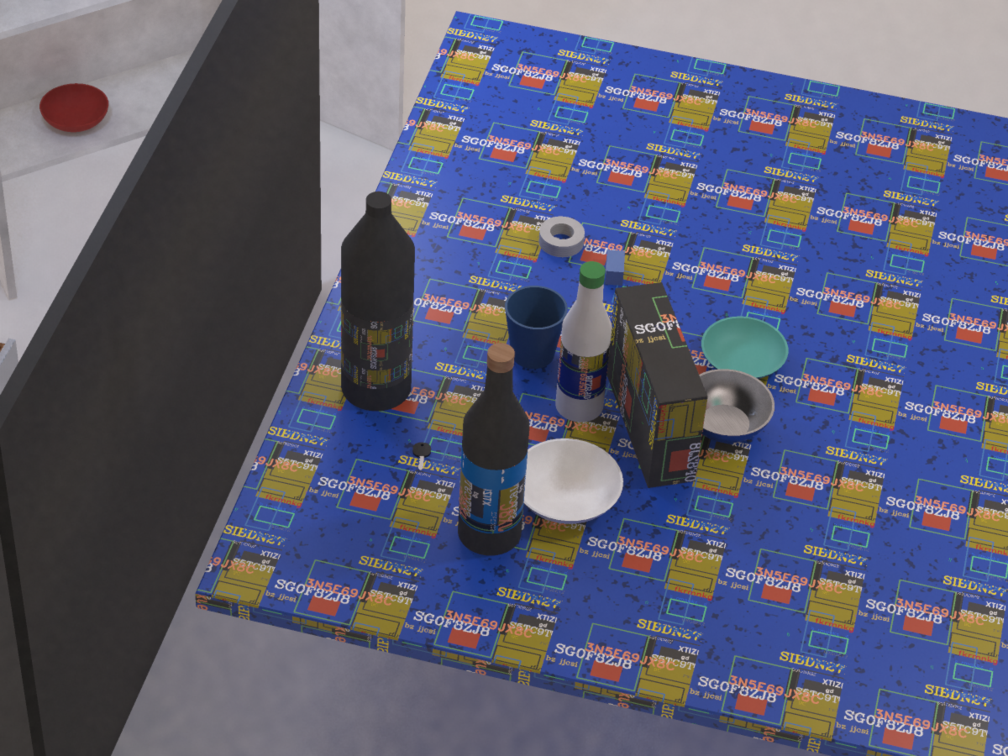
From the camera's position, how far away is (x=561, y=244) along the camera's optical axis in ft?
10.722

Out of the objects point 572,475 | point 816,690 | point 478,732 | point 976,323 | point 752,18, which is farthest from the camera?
point 752,18

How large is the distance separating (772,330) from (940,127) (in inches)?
20.69

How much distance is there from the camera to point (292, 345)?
158.17 inches

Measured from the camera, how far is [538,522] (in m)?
2.951

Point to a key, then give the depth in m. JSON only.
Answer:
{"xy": [422, 453], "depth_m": 3.016}

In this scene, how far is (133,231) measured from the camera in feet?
10.001

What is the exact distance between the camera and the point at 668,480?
2.995m

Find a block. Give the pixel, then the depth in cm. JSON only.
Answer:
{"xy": [614, 267], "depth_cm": 323.5}

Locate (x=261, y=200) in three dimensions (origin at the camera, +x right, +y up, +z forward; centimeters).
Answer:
(-35.6, 26.1, 362.7)

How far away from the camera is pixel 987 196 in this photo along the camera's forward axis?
340.6 centimetres

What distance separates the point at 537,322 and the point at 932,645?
0.663 m

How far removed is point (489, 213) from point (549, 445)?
45.8 centimetres

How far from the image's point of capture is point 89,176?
14.141 feet

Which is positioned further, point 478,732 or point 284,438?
point 478,732

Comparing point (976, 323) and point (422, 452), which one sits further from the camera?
point (976, 323)

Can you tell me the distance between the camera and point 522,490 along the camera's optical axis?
9.397 ft

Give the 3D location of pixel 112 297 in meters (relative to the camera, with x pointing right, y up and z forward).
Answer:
(-0.479, 0.098, 3.022)

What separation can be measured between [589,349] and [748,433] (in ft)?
0.734
